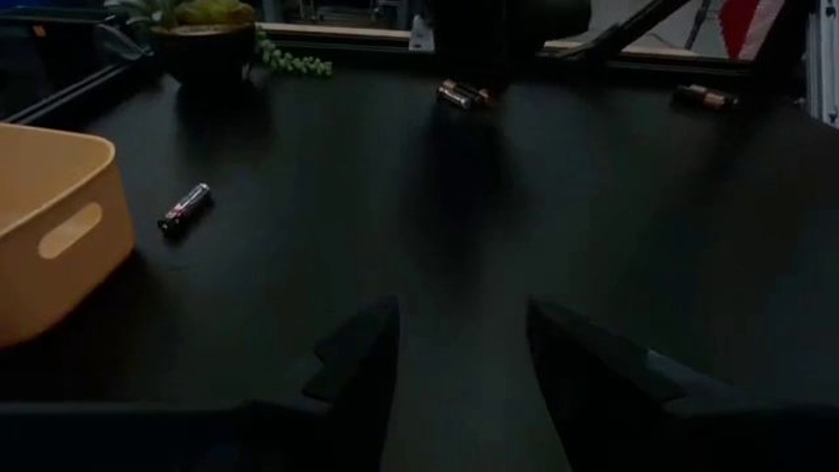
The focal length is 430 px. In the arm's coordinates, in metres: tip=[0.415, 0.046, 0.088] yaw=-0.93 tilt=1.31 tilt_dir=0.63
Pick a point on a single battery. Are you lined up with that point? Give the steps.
Single battery: pixel (185, 206)
Where the gripper would land, going straight down: below the image
Error right in the image ≈ -0.159 m
Error up in the image ≈ 0.152 m
Image right, in the arm's axes = (cos(yaw), sin(yaw)) = (cos(-0.93), sin(-0.93)) = (0.598, -0.802)
Image up, in the arm's axes = (-sin(yaw), cos(yaw)) = (0.802, 0.598)
Move = error right · image right + error up · image up = -0.159 · (0.598, -0.802) + 0.152 · (0.802, 0.598) = (0.027, 0.218) m
Target = tip + move = (0.415, 0.046) + (0.027, 0.218) = (0.442, 0.264) m
Distance to move = √(0.027² + 0.218²) = 0.220 m
Lined up (within 0.02 m)? 0.220 ≥ 0.02, so no
